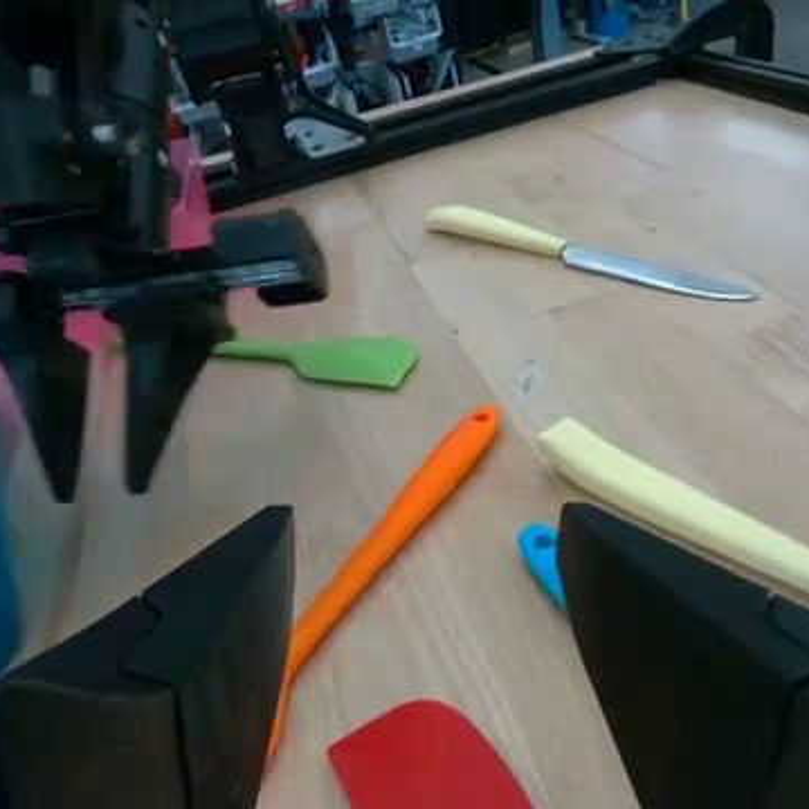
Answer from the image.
Input: Does the end effector need a leftward or rightward shift to align with the green spatula seen at <331, 356>?
Output: left
